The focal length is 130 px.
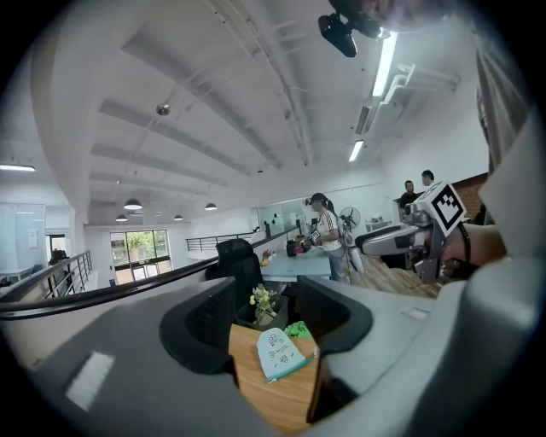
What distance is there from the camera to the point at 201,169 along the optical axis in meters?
4.611

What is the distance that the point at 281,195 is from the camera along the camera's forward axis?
5514mm

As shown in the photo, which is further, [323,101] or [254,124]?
[254,124]

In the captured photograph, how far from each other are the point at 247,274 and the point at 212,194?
21.761 feet

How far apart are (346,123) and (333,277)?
3.625 metres

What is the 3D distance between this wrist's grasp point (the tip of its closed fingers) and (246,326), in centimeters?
82.0

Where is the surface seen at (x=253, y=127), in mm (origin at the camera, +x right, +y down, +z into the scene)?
(-397, -2285, 2933)

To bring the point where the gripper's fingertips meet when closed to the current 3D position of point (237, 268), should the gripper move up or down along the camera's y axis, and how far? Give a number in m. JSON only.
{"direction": "down", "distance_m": 0.354}

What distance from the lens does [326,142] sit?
359.1 centimetres

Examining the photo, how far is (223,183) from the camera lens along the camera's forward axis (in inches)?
242.61

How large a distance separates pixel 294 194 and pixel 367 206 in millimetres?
2910

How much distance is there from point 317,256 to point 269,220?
4786 millimetres

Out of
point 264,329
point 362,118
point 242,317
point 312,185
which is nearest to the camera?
point 264,329

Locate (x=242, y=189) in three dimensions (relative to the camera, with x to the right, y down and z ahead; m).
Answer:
(-1.288, -1.313, 6.111)

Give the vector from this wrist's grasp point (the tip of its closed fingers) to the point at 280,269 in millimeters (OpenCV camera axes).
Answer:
(109, 516, 1202)

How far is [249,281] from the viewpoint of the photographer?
979 millimetres

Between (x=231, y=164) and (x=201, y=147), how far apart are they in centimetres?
144.2

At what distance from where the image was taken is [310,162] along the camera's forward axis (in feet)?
15.514

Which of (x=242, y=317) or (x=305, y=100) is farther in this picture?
(x=305, y=100)

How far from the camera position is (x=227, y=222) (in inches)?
249.74

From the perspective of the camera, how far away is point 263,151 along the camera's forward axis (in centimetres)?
396.2

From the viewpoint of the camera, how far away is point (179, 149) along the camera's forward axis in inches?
123.09

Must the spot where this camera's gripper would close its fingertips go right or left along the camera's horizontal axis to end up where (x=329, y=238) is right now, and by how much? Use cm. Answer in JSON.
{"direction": "right", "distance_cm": 68.2}

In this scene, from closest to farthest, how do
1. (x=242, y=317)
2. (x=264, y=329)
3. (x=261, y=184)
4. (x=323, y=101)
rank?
1. (x=264, y=329)
2. (x=242, y=317)
3. (x=323, y=101)
4. (x=261, y=184)

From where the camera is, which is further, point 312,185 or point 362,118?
point 312,185

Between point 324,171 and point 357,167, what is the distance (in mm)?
1308

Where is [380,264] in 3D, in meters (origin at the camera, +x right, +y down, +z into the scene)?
(2.550, 1.111, 2.326)
